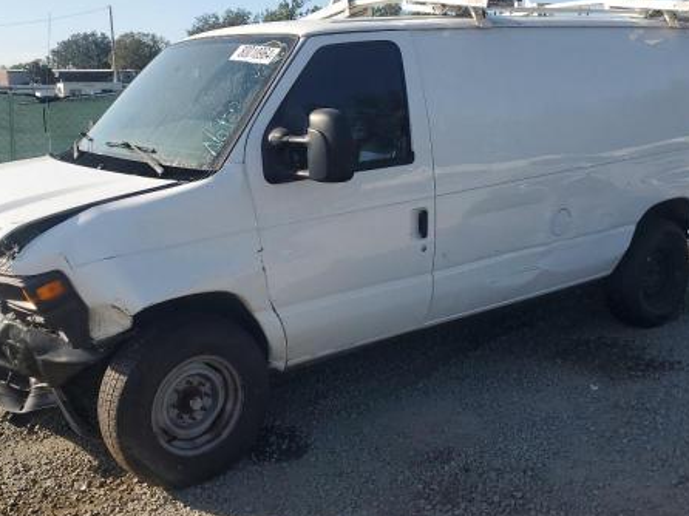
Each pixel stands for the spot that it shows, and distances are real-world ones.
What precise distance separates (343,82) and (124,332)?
1714mm

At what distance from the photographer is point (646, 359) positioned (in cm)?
536

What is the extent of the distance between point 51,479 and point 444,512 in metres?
1.91

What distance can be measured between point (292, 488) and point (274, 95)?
1.91m

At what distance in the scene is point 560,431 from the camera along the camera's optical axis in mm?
4340

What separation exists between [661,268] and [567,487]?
107 inches

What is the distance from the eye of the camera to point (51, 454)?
4.11 m

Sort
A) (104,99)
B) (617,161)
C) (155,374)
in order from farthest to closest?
(104,99)
(617,161)
(155,374)

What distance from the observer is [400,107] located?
14.0 ft

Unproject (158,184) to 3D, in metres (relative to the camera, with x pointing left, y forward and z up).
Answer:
(0.87, 3.64, 0.34)

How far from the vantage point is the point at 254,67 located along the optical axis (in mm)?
4039

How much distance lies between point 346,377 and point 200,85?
81.4 inches

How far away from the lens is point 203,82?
166 inches

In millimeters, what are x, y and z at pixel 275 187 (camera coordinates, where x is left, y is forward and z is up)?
(334, 3805, 341)

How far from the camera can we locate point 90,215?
3.35 metres

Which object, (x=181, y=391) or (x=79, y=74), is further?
(x=79, y=74)

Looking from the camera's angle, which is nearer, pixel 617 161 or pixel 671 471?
pixel 671 471

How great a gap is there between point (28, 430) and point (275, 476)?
1512 mm

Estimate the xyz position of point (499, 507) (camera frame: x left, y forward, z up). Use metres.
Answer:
(-0.70, 3.63, -1.13)

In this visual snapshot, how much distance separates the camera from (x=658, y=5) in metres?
5.72

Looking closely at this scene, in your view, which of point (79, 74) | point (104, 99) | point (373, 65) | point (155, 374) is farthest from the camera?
point (79, 74)

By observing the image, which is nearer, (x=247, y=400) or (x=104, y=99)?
(x=247, y=400)

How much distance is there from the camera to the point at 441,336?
19.2 ft
